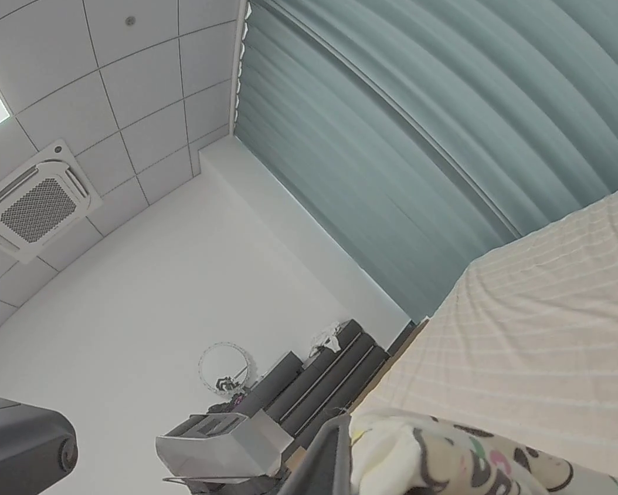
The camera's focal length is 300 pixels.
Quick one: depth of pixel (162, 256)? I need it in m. 3.09 metres or so.
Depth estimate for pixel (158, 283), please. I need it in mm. Roughly 2986 millimetres.
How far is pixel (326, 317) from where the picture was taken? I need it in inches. Close to 121 inches.
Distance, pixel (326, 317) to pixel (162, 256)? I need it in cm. ~185 centimetres
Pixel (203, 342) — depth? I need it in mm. Depth: 2852 millimetres.
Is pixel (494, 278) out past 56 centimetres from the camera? yes
